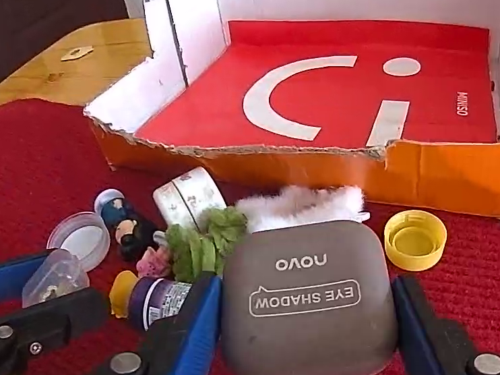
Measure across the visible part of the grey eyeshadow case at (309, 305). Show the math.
Physical span ≈ 4.6 cm
Edge pixels: (222, 318), (391, 293)
Apparent span = √((391 - 222)² + (318 - 293)²) = 171 px
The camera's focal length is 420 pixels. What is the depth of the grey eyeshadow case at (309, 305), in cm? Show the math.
Depth = focal length · physical span / apparent span = 420 · 4.6 / 171 = 11.3 cm
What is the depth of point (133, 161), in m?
0.266
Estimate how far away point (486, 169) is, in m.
0.172
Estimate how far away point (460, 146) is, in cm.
16.9
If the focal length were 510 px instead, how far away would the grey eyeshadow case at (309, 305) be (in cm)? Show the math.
Depth = focal length · physical span / apparent span = 510 · 4.6 / 171 = 13.7 cm
